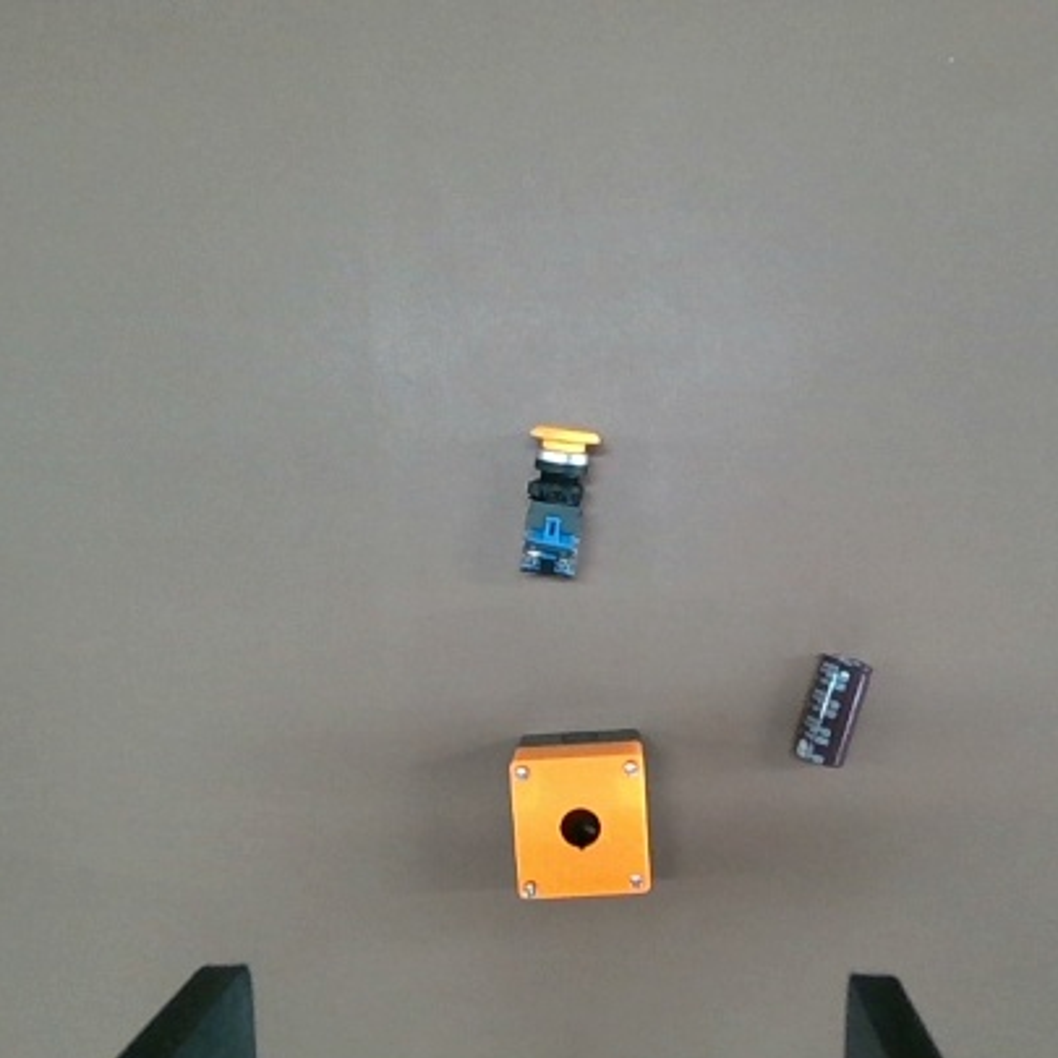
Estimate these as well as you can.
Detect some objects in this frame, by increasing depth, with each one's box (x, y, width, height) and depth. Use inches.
- orange square box: [509, 729, 141, 170], 21.5 in
- black cylindrical capacitor: [794, 653, 79, 115], 22.8 in

